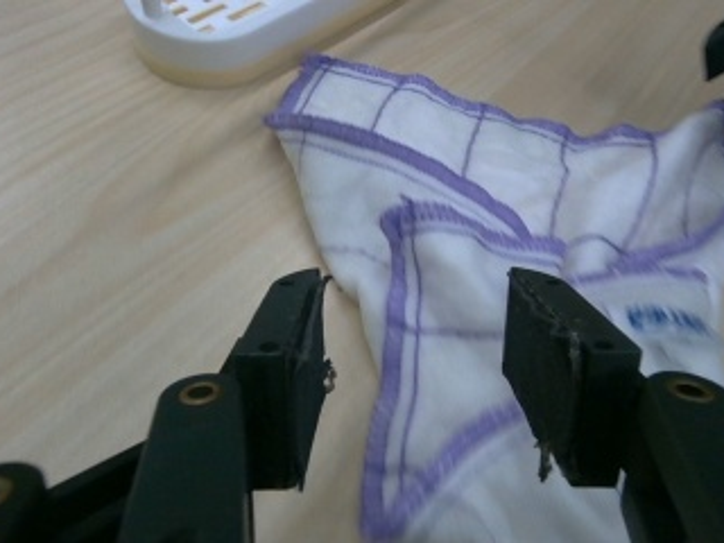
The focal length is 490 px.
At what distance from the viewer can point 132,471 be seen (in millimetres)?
67

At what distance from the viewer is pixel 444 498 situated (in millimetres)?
142

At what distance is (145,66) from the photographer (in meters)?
0.23

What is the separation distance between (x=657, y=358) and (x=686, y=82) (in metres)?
0.21

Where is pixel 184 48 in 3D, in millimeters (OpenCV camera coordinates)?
(-74, -93, 207)

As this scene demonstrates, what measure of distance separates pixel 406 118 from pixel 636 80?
0.16 metres

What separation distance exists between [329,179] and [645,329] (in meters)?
0.13

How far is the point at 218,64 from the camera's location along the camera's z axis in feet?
0.70

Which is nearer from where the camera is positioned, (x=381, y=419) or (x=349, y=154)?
(x=381, y=419)

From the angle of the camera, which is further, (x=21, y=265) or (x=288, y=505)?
(x=21, y=265)

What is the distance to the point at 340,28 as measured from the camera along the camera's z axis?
0.25 metres

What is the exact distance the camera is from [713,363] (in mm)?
177

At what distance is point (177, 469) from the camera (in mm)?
56

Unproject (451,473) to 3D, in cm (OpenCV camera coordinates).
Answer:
(2.7, 6.1, 14.6)

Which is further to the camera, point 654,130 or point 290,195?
point 654,130

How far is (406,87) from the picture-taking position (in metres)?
0.24

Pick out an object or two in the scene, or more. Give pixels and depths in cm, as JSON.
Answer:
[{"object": "tray", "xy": [227, 35], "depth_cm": 20.9}, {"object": "cloth", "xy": [487, 227], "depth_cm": 20.3}]
